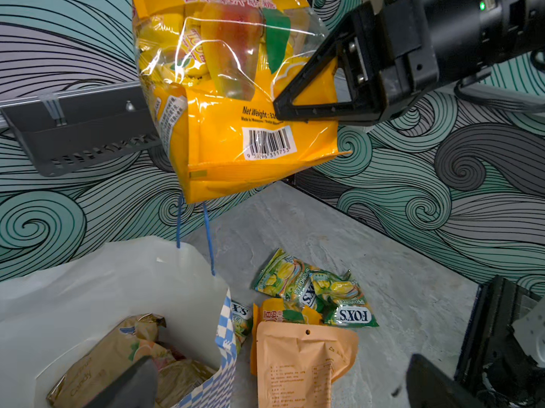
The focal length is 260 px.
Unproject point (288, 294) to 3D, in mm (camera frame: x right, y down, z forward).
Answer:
(37, 197, 582)

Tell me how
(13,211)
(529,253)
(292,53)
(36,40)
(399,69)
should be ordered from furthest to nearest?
1. (529,253)
2. (13,211)
3. (36,40)
4. (292,53)
5. (399,69)

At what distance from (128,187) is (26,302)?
341mm

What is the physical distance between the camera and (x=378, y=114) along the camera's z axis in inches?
7.16

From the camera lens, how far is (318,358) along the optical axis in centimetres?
39.9

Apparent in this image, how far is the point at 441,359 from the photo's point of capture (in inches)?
19.82

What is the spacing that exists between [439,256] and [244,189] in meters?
0.812

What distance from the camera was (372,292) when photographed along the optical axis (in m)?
0.628

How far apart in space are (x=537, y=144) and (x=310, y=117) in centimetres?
64.2

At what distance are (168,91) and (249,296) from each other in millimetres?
521

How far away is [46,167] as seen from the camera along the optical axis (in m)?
0.368

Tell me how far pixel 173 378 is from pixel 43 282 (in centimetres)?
23.3

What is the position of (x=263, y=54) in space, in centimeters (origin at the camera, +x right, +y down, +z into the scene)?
(-0.6, -10.3, 19.7)

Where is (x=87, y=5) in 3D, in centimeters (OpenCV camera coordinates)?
(-30.2, -30.4, 45.2)

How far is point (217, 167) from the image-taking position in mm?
173

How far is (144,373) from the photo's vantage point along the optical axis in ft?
0.272

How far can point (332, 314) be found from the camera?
52.0 cm

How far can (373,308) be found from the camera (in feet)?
1.949

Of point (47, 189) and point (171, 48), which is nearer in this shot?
point (171, 48)

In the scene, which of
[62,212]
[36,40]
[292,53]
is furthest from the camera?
[62,212]

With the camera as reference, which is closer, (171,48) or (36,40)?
(171,48)

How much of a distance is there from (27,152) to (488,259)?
3.301ft

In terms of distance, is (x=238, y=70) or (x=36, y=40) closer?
(x=238, y=70)
